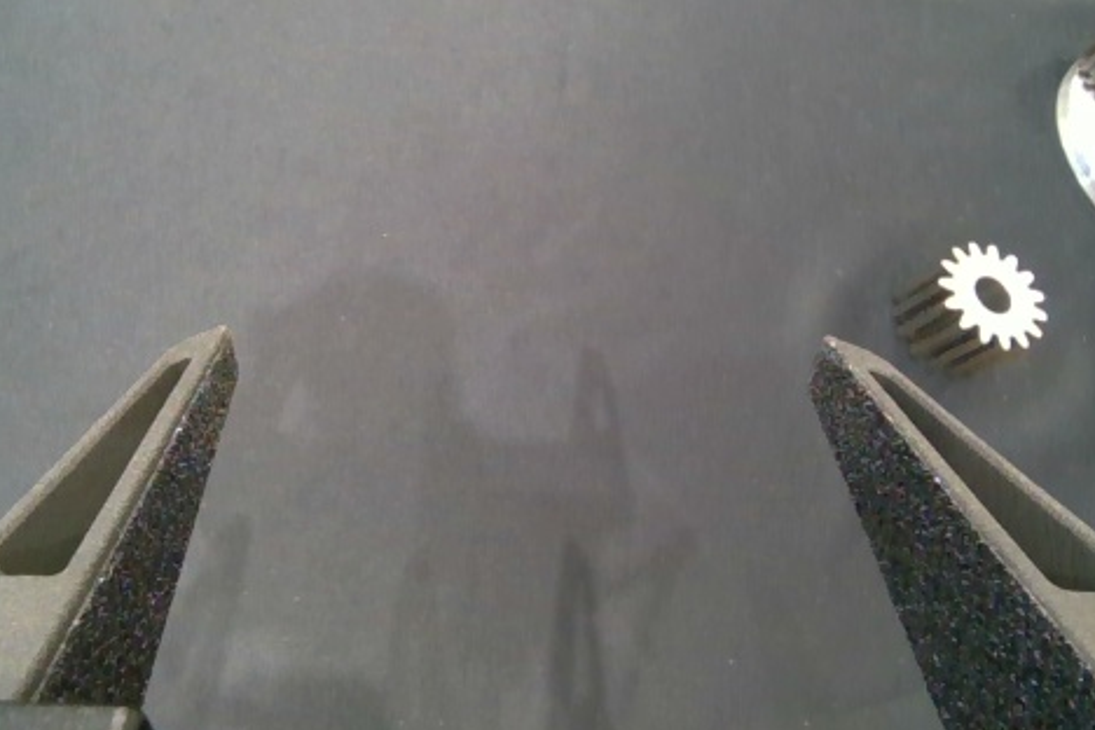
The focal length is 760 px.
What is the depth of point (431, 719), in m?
0.209
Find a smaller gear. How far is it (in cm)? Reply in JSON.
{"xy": [967, 317], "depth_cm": 26.1}
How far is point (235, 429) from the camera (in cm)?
22.6
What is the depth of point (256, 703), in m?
0.202
